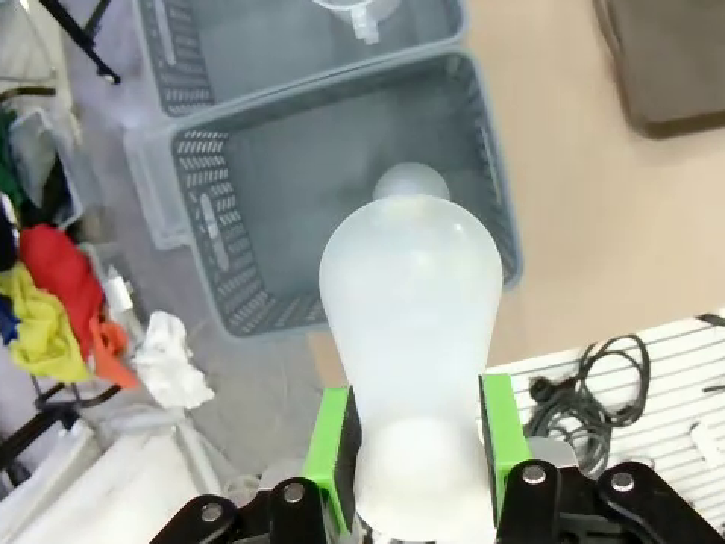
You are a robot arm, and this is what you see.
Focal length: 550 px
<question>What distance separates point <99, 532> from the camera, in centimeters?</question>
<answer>123.2</answer>
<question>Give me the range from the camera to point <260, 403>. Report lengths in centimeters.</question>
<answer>174.0</answer>
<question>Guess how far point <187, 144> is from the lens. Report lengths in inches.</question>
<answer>21.0</answer>
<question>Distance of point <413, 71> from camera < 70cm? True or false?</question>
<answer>True</answer>
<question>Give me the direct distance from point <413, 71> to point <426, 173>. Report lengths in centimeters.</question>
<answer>10.9</answer>
